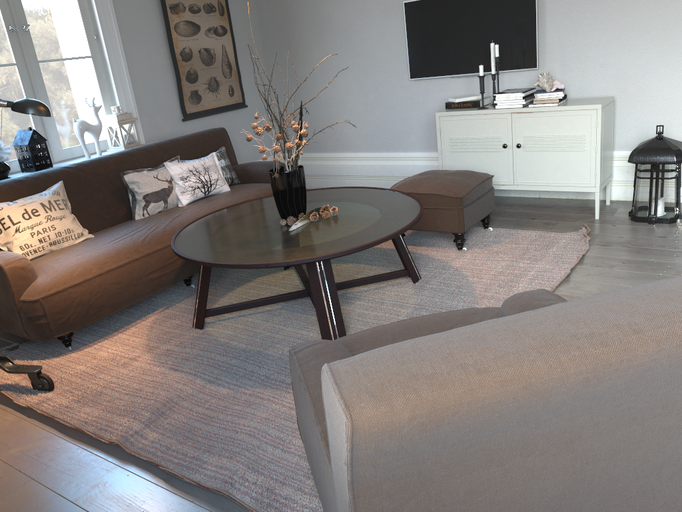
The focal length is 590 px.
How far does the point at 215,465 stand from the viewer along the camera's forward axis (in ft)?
6.52

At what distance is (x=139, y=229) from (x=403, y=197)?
1555mm

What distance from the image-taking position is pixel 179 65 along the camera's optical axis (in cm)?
487

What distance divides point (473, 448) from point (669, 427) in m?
0.43

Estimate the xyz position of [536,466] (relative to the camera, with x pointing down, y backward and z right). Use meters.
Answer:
(0.40, -1.09, 0.36)

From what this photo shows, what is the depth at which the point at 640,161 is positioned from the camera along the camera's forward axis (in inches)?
144

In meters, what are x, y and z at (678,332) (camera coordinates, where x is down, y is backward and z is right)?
(0.14, -1.02, 0.58)

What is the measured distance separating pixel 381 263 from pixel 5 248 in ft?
6.89

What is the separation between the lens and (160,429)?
88.0 inches

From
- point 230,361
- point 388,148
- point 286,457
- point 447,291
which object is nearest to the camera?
point 286,457

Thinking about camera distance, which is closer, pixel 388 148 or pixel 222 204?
pixel 222 204

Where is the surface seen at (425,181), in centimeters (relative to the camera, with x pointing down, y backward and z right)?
(-45, -373, 53)

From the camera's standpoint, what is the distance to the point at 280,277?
3.65 m

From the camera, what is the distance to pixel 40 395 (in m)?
2.60

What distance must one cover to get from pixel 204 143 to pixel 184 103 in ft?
2.51

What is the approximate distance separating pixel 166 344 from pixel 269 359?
24.7 inches

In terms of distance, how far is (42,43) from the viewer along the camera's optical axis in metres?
4.03

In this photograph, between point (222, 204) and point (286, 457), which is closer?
point (286, 457)

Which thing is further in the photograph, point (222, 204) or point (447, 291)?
point (222, 204)

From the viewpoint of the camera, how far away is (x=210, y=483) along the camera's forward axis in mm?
1892

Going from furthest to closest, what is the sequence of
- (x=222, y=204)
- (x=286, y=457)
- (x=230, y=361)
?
(x=222, y=204)
(x=230, y=361)
(x=286, y=457)

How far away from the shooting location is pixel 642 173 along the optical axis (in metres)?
3.72

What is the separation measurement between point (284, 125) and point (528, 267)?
5.05ft
